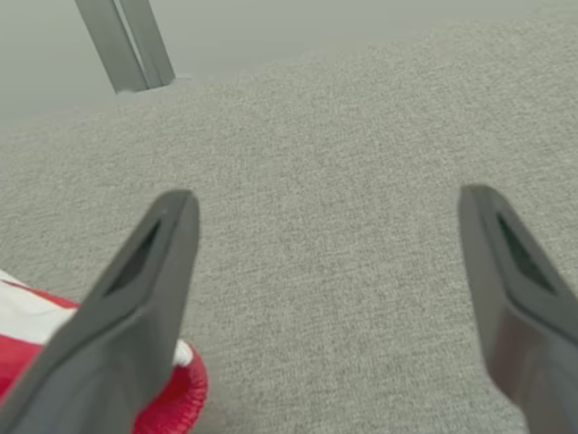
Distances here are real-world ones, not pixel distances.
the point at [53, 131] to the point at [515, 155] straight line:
28.8 cm
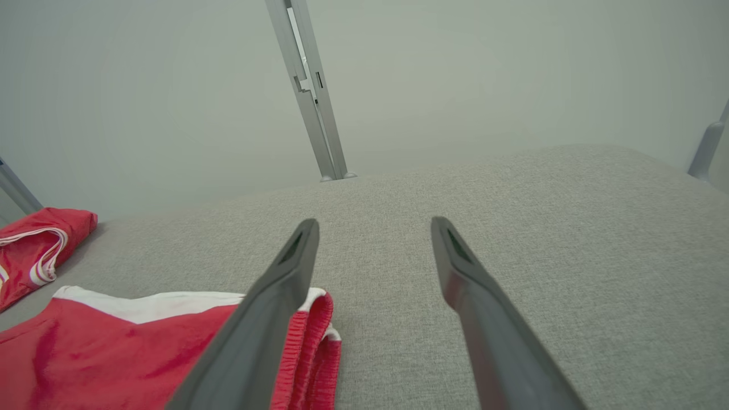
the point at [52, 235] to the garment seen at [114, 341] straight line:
31.5 cm
